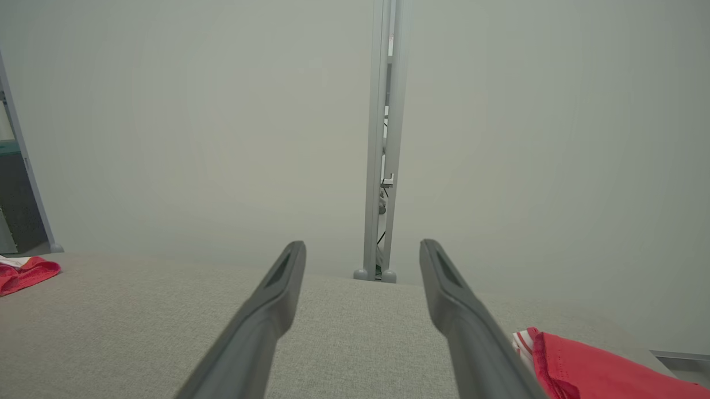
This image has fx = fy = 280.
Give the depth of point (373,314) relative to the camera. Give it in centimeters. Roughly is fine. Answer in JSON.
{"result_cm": 36}
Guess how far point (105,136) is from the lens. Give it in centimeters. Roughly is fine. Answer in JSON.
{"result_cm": 76}
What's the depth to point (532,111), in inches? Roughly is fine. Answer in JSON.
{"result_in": 24}
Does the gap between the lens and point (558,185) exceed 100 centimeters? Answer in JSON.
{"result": false}
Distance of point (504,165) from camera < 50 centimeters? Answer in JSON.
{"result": false}
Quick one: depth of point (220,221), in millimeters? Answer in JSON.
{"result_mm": 767}
